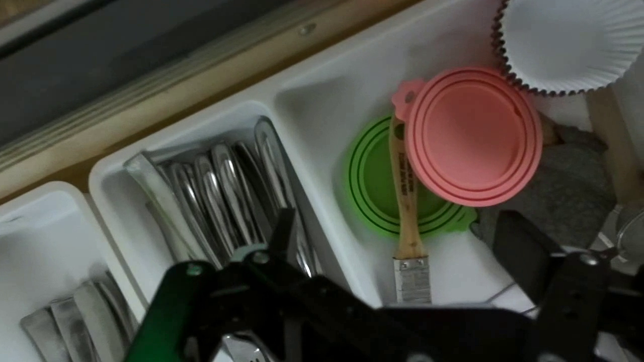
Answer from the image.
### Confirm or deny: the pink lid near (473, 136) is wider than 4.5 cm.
Yes

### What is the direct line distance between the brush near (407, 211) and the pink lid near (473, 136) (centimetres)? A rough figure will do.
6 cm

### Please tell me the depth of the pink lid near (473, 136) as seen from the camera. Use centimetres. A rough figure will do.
23 cm

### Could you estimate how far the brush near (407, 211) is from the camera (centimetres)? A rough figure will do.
25 cm

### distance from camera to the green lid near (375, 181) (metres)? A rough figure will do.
0.26 m

